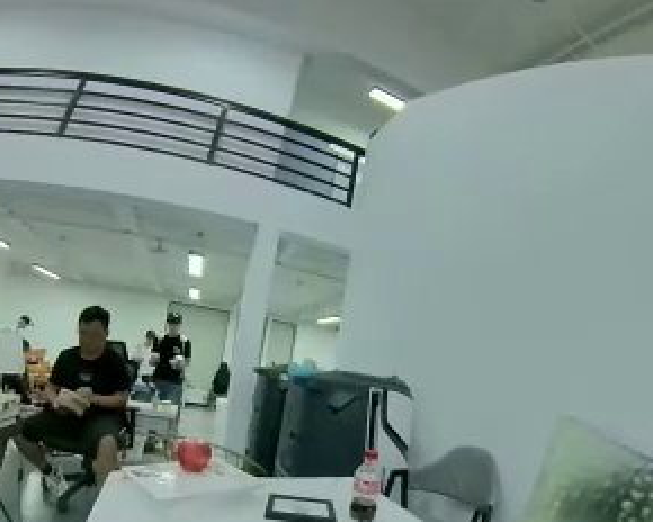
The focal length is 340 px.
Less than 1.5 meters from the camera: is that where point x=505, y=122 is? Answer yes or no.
no
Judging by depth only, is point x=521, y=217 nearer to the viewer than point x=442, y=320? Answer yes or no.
yes
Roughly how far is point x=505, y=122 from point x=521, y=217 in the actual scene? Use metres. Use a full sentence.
The actual distance between point x=505, y=122 and point x=521, y=217 is close to 0.71 meters.
